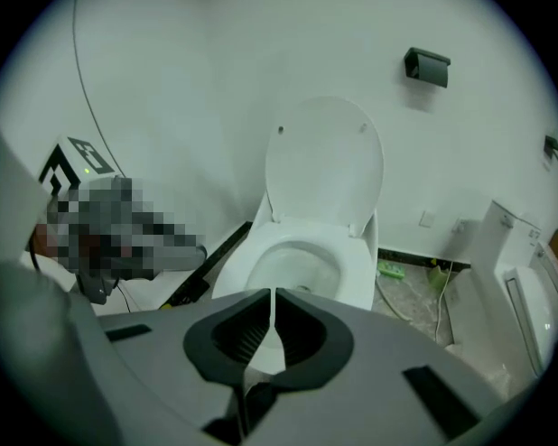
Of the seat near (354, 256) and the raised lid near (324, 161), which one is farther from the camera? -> Of the raised lid near (324, 161) and the seat near (354, 256), the more distant from the viewpoint is the raised lid.
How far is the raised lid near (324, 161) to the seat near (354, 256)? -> Going straight from the raised lid near (324, 161) to the seat near (354, 256) covers 28.9 cm.
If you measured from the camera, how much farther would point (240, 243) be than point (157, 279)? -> Along the optical axis, point (240, 243) lies beyond point (157, 279) by 55.1 cm.
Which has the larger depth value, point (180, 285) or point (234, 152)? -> Comparing point (180, 285) with point (234, 152), the object at greater depth is point (234, 152).
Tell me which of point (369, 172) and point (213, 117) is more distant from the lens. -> Between point (369, 172) and point (213, 117), the greater distance from the camera belongs to point (213, 117).
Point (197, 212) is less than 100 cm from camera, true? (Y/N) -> Y
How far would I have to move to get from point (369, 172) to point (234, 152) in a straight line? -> The segment joining point (369, 172) and point (234, 152) has a length of 81.0 cm.
